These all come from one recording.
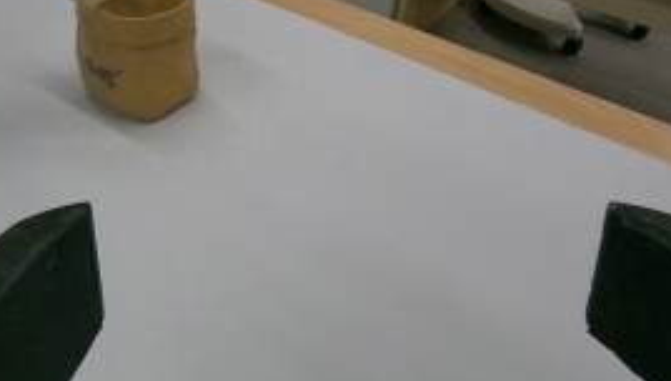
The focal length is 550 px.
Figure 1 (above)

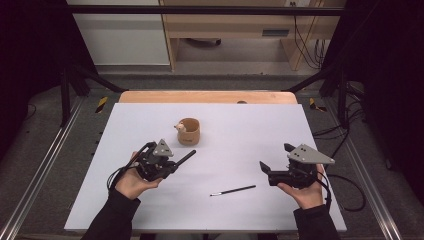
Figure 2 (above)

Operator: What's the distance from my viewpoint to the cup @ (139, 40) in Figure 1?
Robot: approximately 0.322 m
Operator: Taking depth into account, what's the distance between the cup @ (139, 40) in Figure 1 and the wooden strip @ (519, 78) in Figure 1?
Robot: approximately 0.342 m
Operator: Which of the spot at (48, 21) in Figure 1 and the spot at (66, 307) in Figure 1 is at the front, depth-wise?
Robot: the spot at (66, 307) in Figure 1
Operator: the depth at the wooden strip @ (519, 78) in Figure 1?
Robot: approximately 0.510 m
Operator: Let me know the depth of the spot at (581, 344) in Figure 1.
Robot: approximately 0.283 m
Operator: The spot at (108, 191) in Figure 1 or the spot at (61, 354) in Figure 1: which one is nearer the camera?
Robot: the spot at (61, 354) in Figure 1
